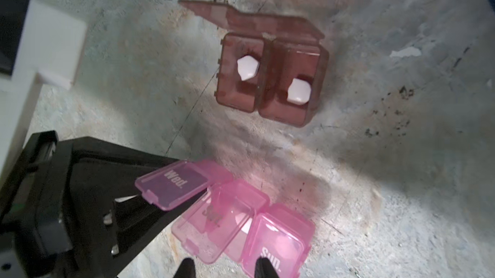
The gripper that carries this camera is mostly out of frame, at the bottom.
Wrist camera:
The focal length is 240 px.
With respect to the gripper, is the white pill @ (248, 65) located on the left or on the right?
right
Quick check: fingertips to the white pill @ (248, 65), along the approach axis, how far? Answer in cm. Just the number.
8.9
